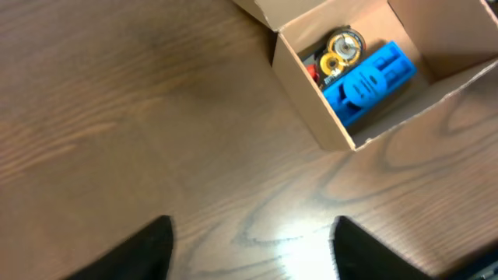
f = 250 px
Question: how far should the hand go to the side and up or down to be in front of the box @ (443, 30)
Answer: Right 8.9 in, up 2.3 in.

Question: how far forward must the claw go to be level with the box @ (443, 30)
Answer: 9.8 in.

